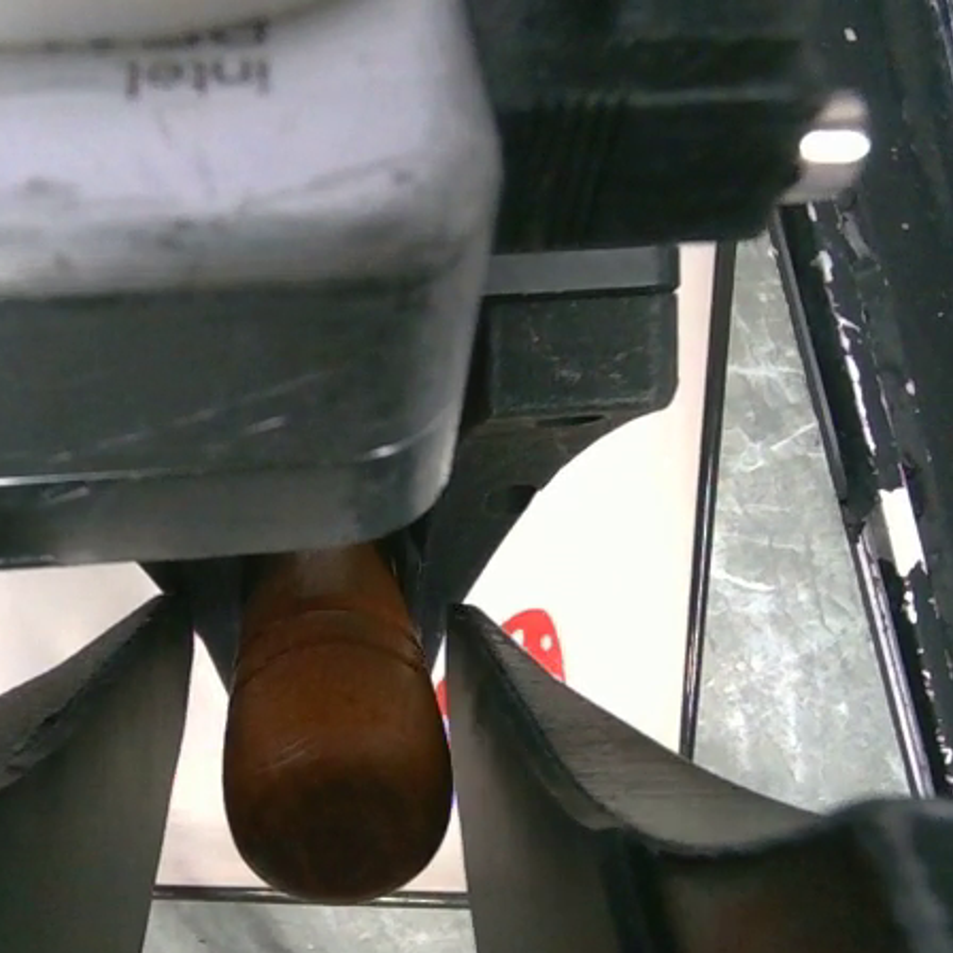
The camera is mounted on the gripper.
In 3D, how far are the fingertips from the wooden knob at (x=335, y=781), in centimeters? 4.6
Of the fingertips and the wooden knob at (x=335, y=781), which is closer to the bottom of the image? the wooden knob at (x=335, y=781)
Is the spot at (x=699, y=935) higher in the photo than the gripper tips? no
